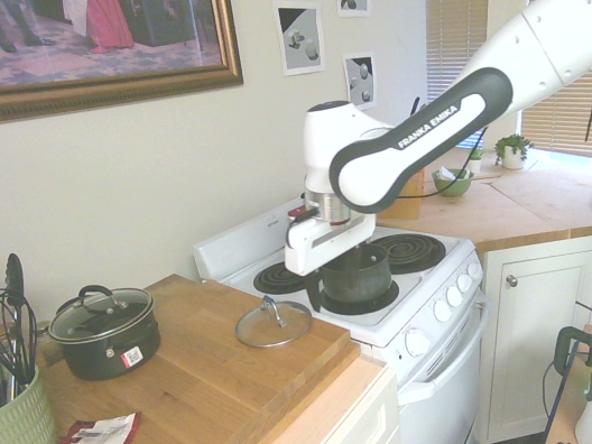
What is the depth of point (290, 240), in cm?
69.5
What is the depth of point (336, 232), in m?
0.760
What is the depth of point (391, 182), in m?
0.578
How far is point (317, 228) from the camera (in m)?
0.714
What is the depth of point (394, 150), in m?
0.566
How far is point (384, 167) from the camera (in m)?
0.571
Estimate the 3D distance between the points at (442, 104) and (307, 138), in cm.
22.3
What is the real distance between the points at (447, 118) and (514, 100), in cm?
8.4
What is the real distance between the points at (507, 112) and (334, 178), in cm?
23.5
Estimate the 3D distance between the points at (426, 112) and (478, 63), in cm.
8.6
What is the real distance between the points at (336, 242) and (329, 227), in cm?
4.1
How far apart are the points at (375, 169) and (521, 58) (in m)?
0.219
